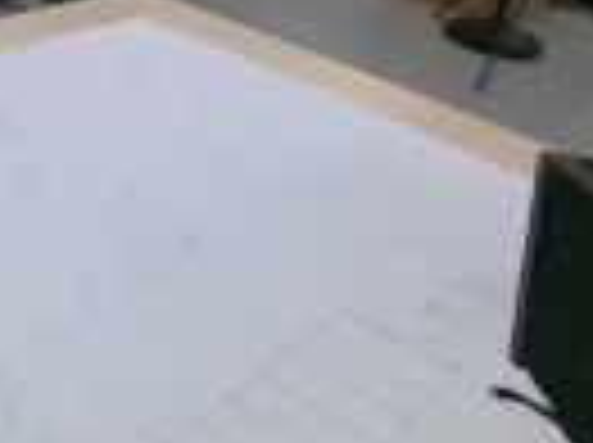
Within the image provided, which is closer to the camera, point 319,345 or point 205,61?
point 319,345

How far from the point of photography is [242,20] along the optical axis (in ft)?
8.538

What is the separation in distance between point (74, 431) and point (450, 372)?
0.485 ft

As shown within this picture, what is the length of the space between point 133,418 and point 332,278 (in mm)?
130

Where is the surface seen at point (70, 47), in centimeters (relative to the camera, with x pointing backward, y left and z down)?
(-57.8, 13.6, -10.5)

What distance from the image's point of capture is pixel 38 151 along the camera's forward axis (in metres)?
0.456

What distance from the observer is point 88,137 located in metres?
0.481

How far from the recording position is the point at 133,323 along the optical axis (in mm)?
362

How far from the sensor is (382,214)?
481 millimetres

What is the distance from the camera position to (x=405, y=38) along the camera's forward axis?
275.1 centimetres

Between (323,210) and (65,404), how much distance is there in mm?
191

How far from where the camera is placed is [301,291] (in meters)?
0.408

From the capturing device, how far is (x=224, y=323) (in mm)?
377

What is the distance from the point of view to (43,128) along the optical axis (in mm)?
476

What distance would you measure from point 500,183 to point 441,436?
222 mm

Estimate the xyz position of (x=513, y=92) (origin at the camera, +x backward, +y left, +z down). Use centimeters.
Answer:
(-259.3, -52.1, -32.4)

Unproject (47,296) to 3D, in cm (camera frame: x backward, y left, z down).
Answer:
(-36.2, 9.3, 2.8)

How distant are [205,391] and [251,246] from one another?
10.0cm

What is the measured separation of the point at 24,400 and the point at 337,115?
306 millimetres
